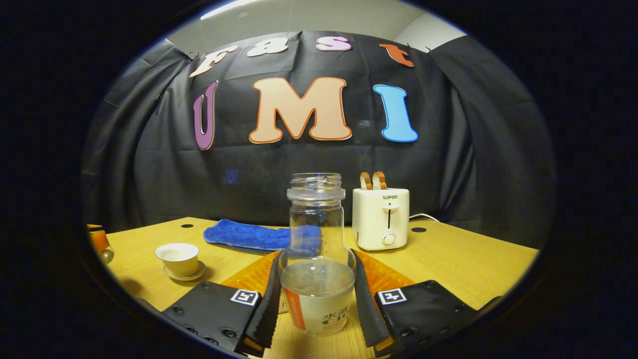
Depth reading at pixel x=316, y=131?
About 0.487 m
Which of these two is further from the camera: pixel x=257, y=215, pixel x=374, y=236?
Pixel x=257, y=215
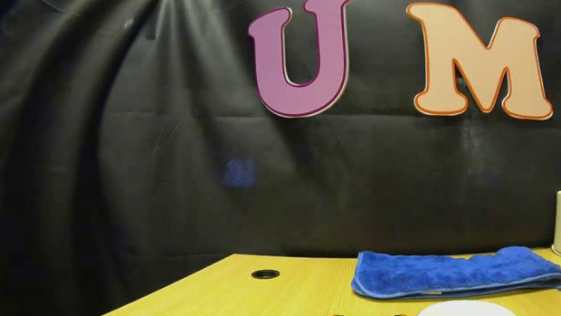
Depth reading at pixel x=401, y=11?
About 0.551 m
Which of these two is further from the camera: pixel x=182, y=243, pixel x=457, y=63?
Pixel x=182, y=243
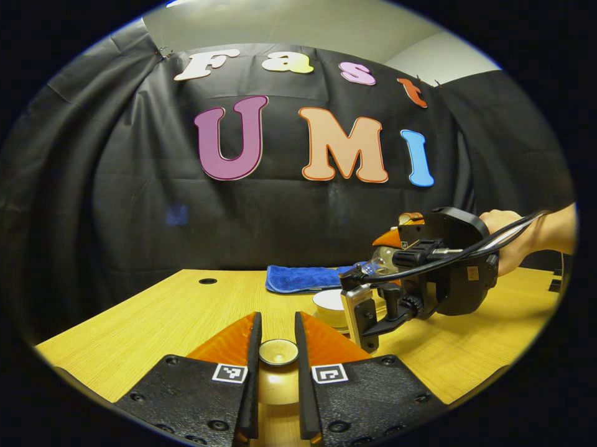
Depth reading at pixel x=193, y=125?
About 0.563 m
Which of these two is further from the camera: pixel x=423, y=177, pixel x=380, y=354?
Pixel x=423, y=177
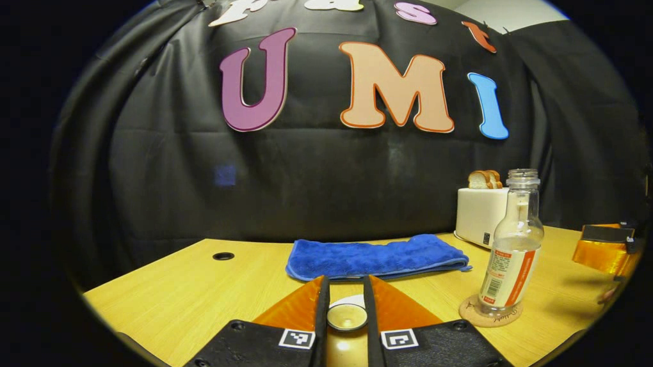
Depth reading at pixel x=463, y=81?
About 0.492 m
